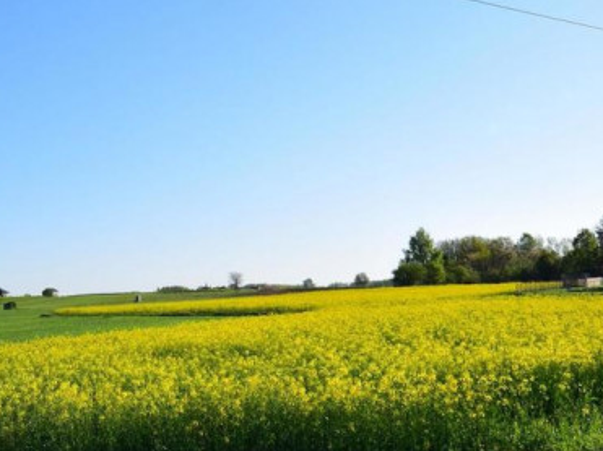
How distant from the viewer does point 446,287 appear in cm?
6155

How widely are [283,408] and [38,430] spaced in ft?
10.6

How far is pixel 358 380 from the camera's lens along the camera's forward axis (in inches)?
400

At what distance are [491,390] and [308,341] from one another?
24.9 ft

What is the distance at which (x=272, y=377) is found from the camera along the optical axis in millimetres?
10603

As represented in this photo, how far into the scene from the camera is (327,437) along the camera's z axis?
869cm

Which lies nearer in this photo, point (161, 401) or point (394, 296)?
point (161, 401)

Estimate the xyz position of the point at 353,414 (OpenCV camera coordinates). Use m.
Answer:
(0.62, 2.33, 8.89)

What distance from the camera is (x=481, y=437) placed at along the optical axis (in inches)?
346

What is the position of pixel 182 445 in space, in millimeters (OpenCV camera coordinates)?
(-1476, 2746, 8779)

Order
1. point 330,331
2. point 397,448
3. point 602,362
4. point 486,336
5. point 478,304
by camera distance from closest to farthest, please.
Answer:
point 397,448, point 602,362, point 486,336, point 330,331, point 478,304

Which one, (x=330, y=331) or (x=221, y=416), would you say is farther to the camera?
(x=330, y=331)

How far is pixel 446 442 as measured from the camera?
340 inches

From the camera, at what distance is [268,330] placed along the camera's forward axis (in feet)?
70.3

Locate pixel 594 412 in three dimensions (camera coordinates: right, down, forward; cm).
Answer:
(402, 263, 1048)

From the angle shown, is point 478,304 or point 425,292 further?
point 425,292

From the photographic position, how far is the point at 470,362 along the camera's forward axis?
11.2 m

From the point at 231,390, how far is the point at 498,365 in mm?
4068

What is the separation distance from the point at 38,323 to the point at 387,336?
122 feet

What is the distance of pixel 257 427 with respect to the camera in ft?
29.2

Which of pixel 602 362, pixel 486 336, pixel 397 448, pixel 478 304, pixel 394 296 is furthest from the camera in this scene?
pixel 394 296

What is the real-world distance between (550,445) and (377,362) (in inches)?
154

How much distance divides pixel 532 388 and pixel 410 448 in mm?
2838
